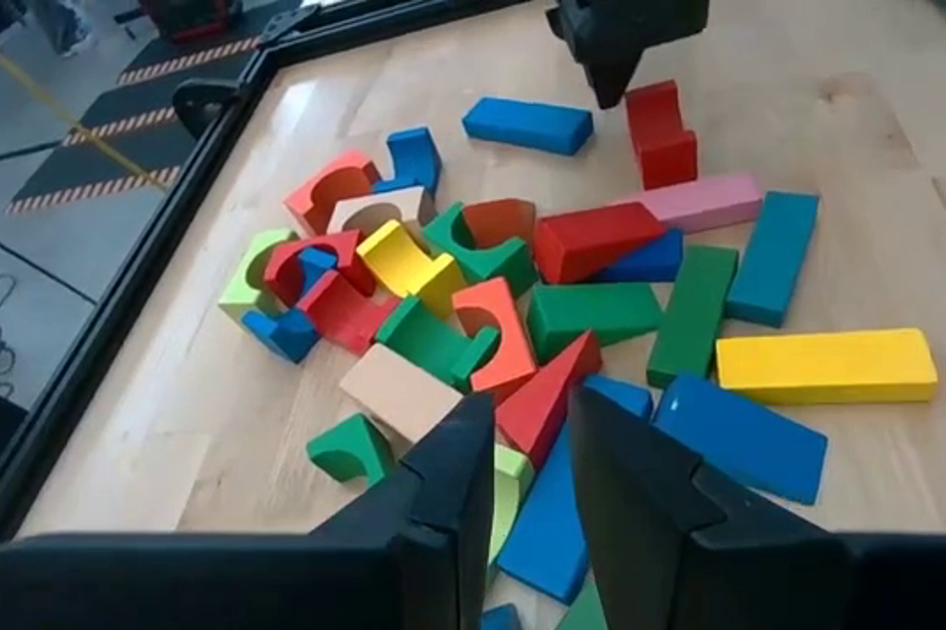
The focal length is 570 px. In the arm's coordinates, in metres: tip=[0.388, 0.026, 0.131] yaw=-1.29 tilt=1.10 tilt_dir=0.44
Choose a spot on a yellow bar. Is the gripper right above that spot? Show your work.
Yellow bar: pixel (851, 367)
Spot straight below the gripper: (619, 613)
Error right in the picture ≈ 0.104 m
Error up in the picture ≈ 0.074 m
Picture right, in the arm's axes = (cos(yaw), sin(yaw)) = (cos(-1.29), sin(-1.29)) = (0.277, -0.961)
Picture up, in the arm's axes = (-sin(yaw), cos(yaw)) = (0.961, 0.277)
Move = error right × picture right + error up × picture up = 0.104 × (0.277, -0.961) + 0.074 × (0.961, 0.277) = (0.100, -0.079) m
New position = tip + move = (0.388, 0.026) + (0.100, -0.079) = (0.488, -0.053) m
Distance to move = √(0.100² + (-0.079)²) = 0.127 m
Lined up (within 0.02 m)? 0.127 ≥ 0.02, so no
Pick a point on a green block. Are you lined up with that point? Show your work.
Green block: pixel (685, 332)
Spot straight below the gripper: (619, 613)
Error right in the picture ≈ 0.048 m
Error up in the picture ≈ 0.105 m
Picture right, in the arm's axes = (cos(yaw), sin(yaw)) = (cos(-1.29), sin(-1.29)) = (0.277, -0.961)
Picture up, in the arm's axes = (-sin(yaw), cos(yaw)) = (0.961, 0.277)
Move = error right × picture right + error up × picture up = 0.048 × (0.277, -0.961) + 0.105 × (0.961, 0.277) = (0.114, -0.017) m
New position = tip + move = (0.388, 0.026) + (0.114, -0.017) = (0.502, 0.009) m
Distance to move = √(0.114² + (-0.017)²) = 0.115 m
Lined up (within 0.02 m)? 0.115 ≥ 0.02, so no
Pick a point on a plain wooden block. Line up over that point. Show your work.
Plain wooden block: pixel (399, 394)
Spot straight below the gripper: (619, 613)
Error right in the picture ≈ -0.081 m
Error up in the picture ≈ 0.089 m
Picture right, in the arm's axes = (cos(yaw), sin(yaw)) = (cos(-1.29), sin(-1.29)) = (0.277, -0.961)
Picture up, in the arm's axes = (-sin(yaw), cos(yaw)) = (0.961, 0.277)
Move = error right × picture right + error up × picture up = -0.081 × (0.277, -0.961) + 0.089 × (0.961, 0.277) = (0.063, 0.102) m
New position = tip + move = (0.388, 0.026) + (0.063, 0.102) = (0.451, 0.128) m
Distance to move = √(0.063² + 0.102²) = 0.120 m
Lined up to begin with (within 0.02 m)? 0.120 ≥ 0.02, so no
